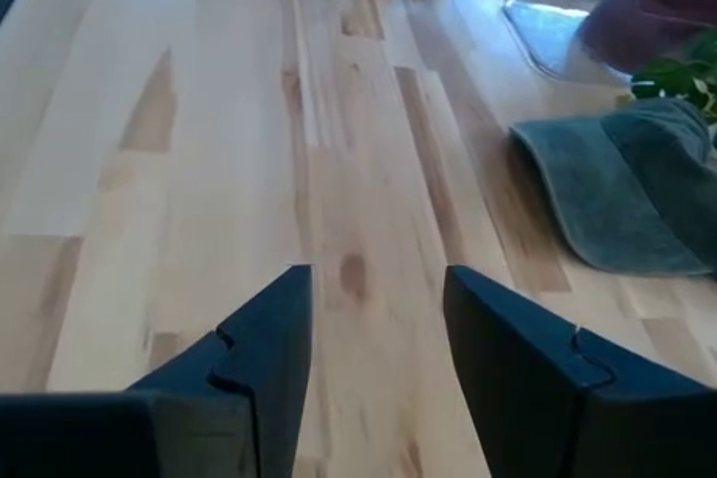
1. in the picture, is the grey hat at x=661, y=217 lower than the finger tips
no
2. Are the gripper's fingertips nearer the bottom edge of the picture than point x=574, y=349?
no
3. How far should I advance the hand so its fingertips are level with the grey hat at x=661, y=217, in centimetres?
~23.7 cm
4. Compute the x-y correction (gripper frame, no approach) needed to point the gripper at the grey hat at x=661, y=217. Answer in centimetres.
22.2 cm to the right, then 8.3 cm down
